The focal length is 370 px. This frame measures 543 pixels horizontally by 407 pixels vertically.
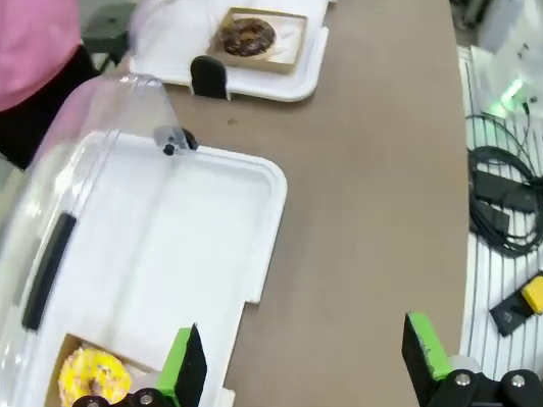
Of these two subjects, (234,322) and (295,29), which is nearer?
(234,322)

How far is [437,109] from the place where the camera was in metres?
0.55

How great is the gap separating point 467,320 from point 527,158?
40.1 cm

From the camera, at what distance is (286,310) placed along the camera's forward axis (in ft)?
1.35

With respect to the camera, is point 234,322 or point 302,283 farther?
point 302,283

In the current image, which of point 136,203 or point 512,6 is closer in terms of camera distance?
point 136,203

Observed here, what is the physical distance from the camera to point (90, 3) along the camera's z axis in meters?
2.02

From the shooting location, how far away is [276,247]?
0.45 metres

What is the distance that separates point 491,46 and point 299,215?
1.95m

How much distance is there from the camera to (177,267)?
0.43 m

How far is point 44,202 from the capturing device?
0.26 meters

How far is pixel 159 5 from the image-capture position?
408 mm

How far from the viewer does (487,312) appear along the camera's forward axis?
0.55m

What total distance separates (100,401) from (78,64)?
2.400 ft

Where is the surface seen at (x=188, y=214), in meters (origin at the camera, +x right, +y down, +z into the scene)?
(-0.105, 0.014, 0.457)

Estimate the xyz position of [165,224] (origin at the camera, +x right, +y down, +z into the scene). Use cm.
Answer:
(-13.3, 2.6, 45.1)

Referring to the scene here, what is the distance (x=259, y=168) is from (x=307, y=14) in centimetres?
36.3
